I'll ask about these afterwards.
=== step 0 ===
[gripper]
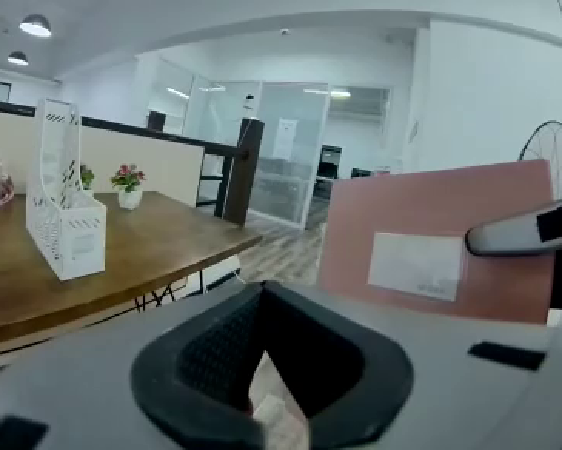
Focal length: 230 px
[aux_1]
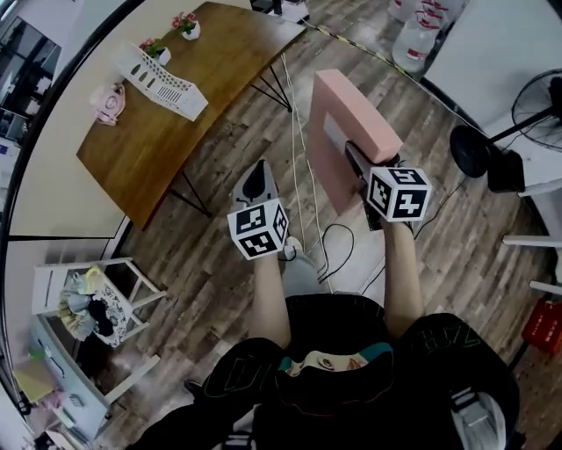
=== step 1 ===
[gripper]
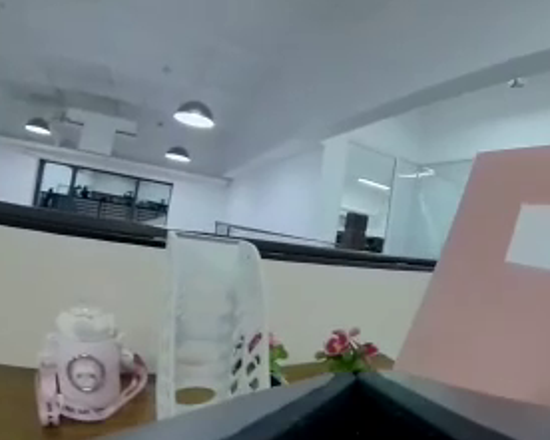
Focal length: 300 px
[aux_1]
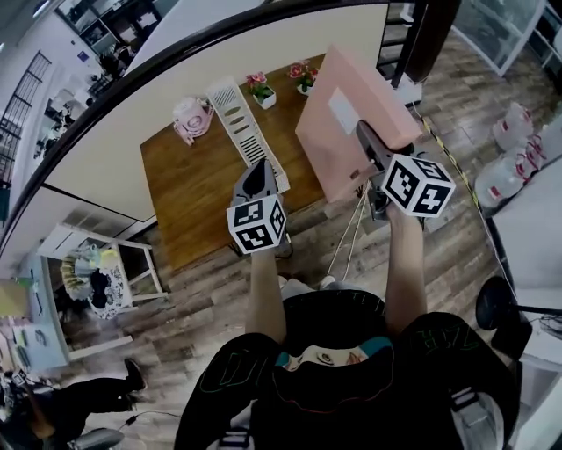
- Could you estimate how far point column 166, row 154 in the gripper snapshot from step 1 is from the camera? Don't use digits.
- Six hundred seventeen centimetres
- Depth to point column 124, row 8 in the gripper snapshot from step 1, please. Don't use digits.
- Three hundred forty-six centimetres
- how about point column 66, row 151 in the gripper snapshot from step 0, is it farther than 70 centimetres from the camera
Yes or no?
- No
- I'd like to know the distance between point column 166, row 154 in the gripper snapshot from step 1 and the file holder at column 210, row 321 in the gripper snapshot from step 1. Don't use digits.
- Six hundred forty centimetres
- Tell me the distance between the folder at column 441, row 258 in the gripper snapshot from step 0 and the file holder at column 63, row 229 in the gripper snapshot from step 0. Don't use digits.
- Forty-nine centimetres
